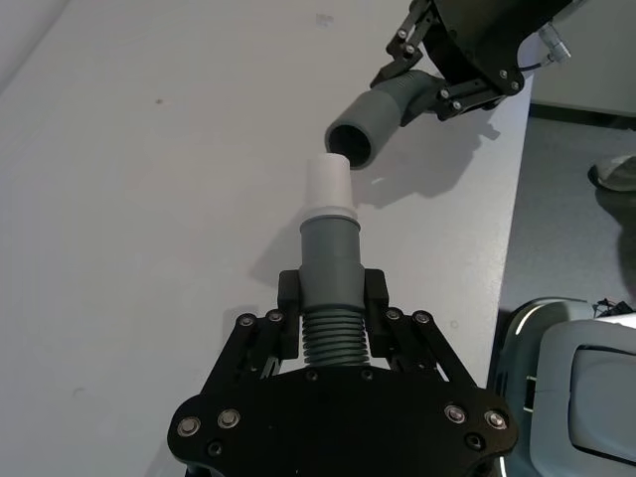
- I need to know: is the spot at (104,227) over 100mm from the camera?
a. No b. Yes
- b. Yes
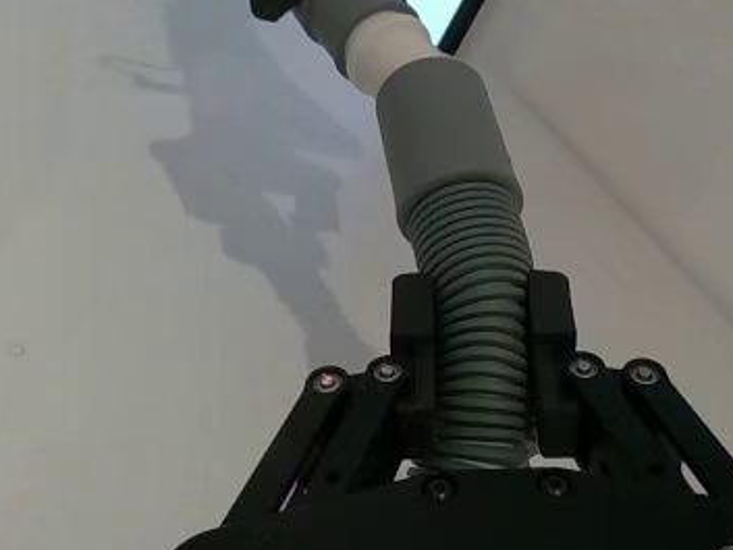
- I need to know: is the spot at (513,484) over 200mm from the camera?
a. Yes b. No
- b. No
